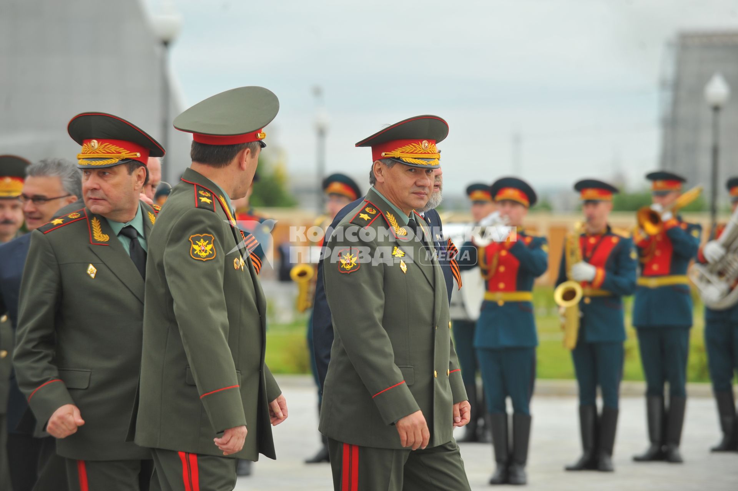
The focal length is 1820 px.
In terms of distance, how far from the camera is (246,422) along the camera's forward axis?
648 centimetres

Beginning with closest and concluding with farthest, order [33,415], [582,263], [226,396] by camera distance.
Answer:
1. [226,396]
2. [33,415]
3. [582,263]

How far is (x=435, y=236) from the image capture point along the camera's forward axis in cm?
862

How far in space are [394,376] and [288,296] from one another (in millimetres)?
39927

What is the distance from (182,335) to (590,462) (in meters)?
9.32

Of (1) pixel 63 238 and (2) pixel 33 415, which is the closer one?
(1) pixel 63 238

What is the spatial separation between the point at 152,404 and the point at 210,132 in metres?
0.98

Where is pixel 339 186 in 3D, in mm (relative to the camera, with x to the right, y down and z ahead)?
(-268, -546, 16781)

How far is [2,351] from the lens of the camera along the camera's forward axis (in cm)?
960

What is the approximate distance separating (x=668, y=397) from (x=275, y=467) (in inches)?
146

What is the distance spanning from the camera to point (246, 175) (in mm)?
6785

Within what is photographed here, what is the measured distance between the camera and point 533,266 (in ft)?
47.0

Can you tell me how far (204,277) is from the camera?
6.11 meters

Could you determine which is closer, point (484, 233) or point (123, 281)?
point (123, 281)

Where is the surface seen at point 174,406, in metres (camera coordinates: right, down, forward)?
(-0.67, 0.56, 6.30)

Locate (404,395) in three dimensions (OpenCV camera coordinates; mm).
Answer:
(134, 571, 6914)

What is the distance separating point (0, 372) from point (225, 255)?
3.43 m

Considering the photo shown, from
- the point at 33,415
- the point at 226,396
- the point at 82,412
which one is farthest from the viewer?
the point at 33,415

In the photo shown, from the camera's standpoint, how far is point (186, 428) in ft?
20.6

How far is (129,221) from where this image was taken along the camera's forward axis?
7754mm

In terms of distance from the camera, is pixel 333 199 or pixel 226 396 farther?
pixel 333 199

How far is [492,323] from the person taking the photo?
14375 millimetres

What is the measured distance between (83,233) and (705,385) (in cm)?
1575
